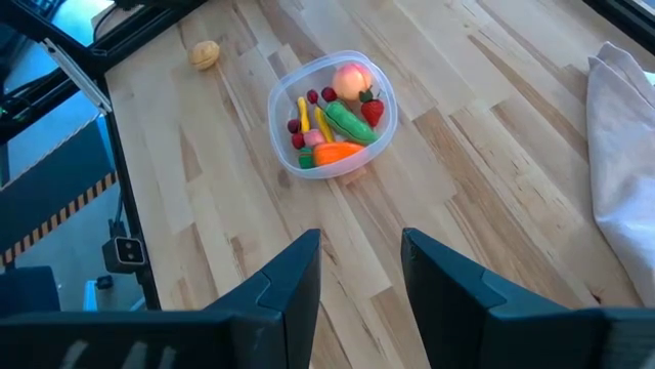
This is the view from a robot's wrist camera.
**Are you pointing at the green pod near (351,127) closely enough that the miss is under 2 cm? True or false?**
false

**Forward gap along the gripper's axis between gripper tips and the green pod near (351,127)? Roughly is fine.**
35 cm

